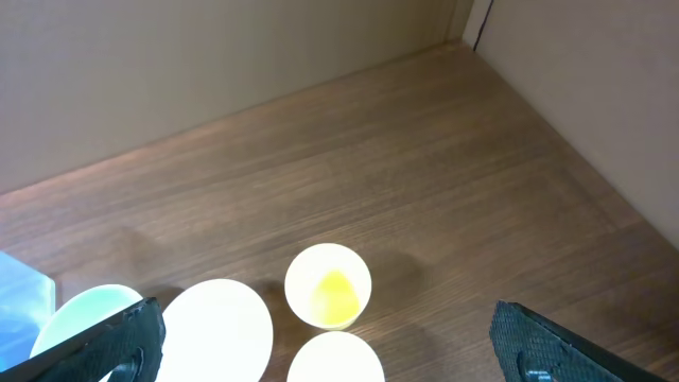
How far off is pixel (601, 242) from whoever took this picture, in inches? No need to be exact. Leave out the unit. 16
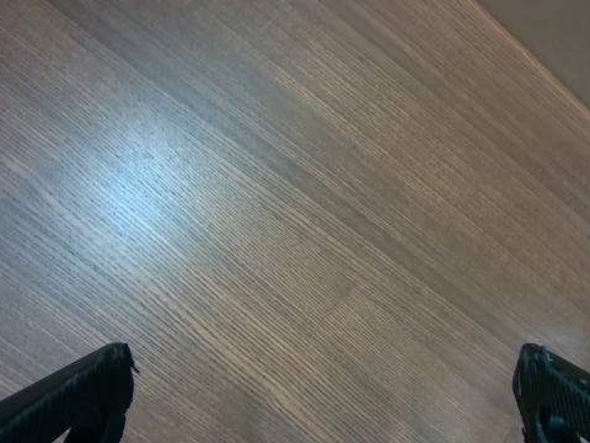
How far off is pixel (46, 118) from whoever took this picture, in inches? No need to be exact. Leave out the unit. 11
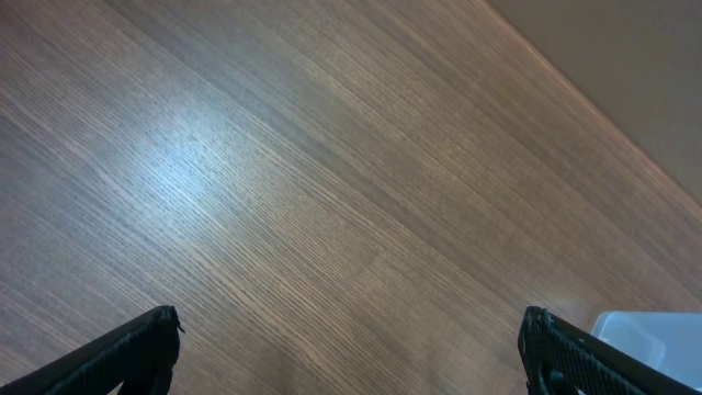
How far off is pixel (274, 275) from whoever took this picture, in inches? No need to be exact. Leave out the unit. 11
